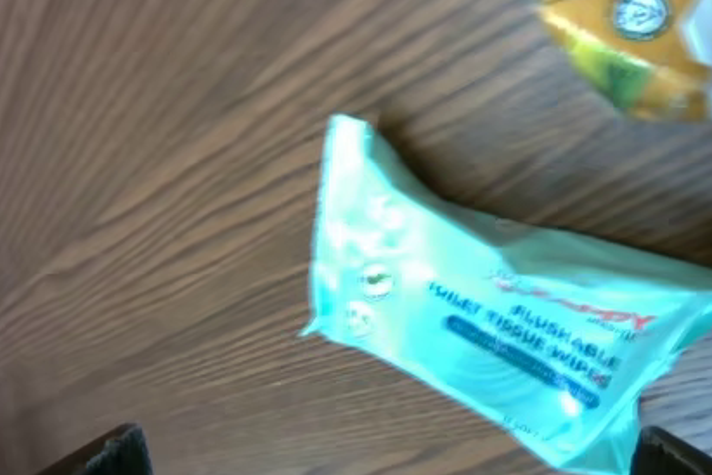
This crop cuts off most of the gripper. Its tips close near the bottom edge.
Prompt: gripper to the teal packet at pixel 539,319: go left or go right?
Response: In this image, the teal packet at pixel 539,319 sits on the gripper's right.

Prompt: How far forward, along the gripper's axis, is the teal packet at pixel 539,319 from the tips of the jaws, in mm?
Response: Ignoring sideways offset, the teal packet at pixel 539,319 is ahead of the fingertips along the gripper's pointing direction by 68 mm.

